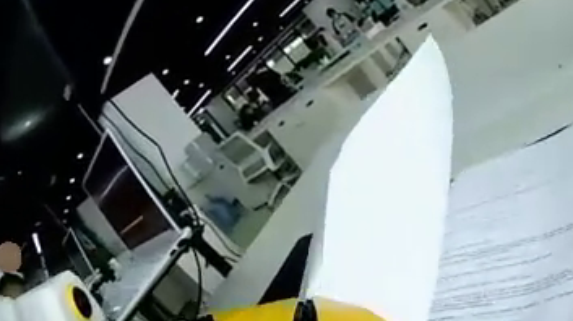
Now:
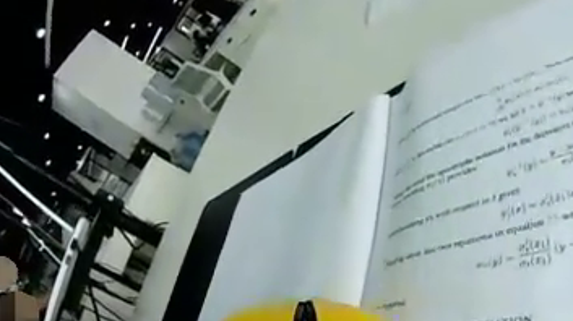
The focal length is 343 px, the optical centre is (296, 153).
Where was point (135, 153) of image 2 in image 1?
[164, 200]
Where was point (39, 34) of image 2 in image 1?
[105, 61]
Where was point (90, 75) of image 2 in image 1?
[145, 113]
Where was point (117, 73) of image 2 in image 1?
[169, 121]
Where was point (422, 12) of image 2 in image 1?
[465, 144]
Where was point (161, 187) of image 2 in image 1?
hidden
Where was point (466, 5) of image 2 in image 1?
[486, 145]
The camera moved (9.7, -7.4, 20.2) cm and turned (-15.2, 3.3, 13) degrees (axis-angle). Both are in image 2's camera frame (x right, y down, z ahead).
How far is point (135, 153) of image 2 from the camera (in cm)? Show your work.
Match in image 1: (164, 200)
Lens distortion: too large to triangulate
Depth by eye ≈ 428.8 cm
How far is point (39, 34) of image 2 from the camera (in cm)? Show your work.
Match in image 1: (105, 61)
Lens distortion: too large to triangulate
Depth by eye ≈ 294.8 cm
